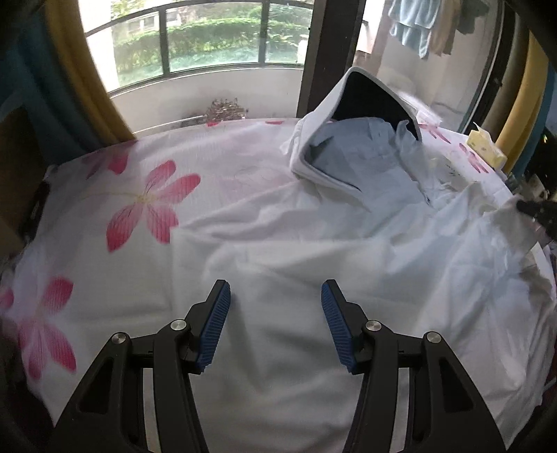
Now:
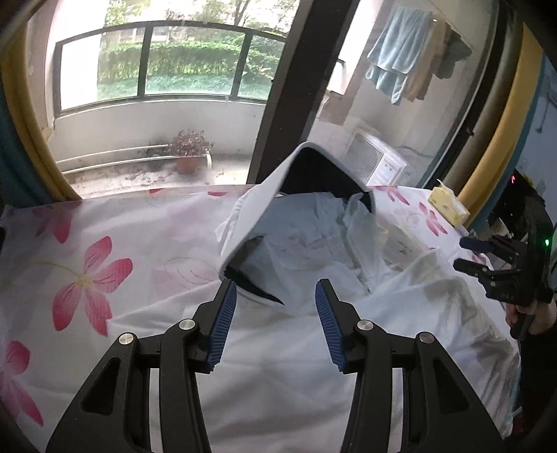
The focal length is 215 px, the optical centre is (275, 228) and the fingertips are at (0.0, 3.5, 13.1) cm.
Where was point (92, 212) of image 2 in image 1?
[150, 145]
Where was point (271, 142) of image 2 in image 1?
[316, 82]
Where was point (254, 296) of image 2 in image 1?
[332, 182]
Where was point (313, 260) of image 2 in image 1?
[375, 166]
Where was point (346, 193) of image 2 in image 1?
[395, 119]
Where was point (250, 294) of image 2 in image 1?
[327, 182]
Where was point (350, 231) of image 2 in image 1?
[402, 153]
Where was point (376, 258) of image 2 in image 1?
[430, 174]
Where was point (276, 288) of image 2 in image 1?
[350, 178]
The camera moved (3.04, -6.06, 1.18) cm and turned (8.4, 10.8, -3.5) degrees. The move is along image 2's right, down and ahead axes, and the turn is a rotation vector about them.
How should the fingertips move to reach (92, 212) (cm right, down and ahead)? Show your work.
Match in image 1: (150, 145)
Lens distortion: too large to triangulate
Depth by eye: about 18.4 cm
Right of the camera: about -21.4 cm
Down from the camera: about -1.9 cm
From the fingertips = (right, down, depth) - fingertips = (-21.4, -1.9, 18.4) - (0.0, 3.5, 13.1) = (-21.4, -5.4, 5.3) cm
Between the fingers? no
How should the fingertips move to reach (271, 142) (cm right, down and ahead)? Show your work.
Match in image 1: (316, 82)
Lens distortion: too large to triangulate
Depth by eye: about 33.4 cm
Right of the camera: about -0.6 cm
Down from the camera: about -14.1 cm
From the fingertips = (right, down, depth) - fingertips = (-0.6, -14.1, 33.4) - (0.0, 3.5, 13.1) = (-0.6, -17.6, 20.3) cm
Between the fingers? no
